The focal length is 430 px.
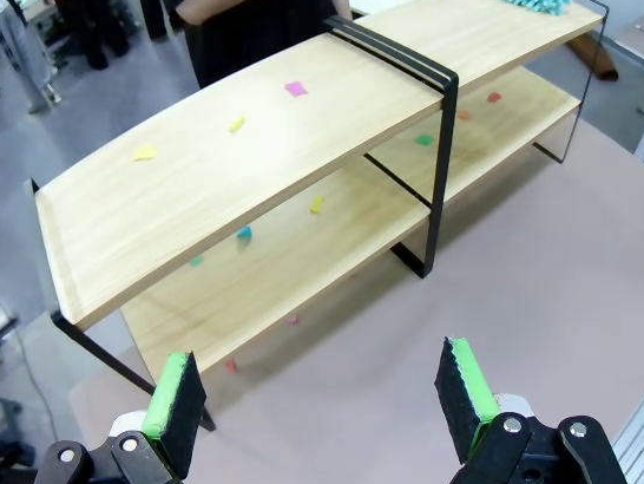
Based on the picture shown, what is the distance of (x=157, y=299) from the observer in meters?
0.509

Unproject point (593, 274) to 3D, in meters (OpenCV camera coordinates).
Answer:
(0.464, 0.054, 0.627)

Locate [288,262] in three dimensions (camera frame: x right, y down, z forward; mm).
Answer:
(-41, 25, 521)

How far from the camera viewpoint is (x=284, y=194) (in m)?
0.354

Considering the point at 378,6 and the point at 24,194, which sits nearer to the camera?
the point at 378,6

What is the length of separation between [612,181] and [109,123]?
2934mm

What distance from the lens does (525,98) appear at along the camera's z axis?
2.164ft

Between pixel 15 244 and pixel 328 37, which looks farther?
pixel 15 244

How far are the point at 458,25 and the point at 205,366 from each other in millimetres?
518

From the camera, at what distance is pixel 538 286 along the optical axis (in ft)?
2.071

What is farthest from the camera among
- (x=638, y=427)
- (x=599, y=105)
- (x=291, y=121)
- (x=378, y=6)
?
(x=599, y=105)

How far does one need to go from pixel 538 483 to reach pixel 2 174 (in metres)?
3.555

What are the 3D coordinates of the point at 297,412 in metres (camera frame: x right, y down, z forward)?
(-0.033, 0.238, 0.565)

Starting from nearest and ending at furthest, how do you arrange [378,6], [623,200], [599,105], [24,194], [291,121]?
[291,121]
[623,200]
[378,6]
[599,105]
[24,194]

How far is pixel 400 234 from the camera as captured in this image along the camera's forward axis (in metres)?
0.528

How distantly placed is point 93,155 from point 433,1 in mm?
493

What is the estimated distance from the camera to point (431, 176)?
576mm

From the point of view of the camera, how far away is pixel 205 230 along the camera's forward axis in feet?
1.085

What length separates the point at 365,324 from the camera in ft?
2.075

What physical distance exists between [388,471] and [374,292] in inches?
10.79

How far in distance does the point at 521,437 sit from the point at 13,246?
109.46 inches

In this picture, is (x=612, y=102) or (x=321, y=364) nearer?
(x=321, y=364)

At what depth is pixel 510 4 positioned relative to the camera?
524mm
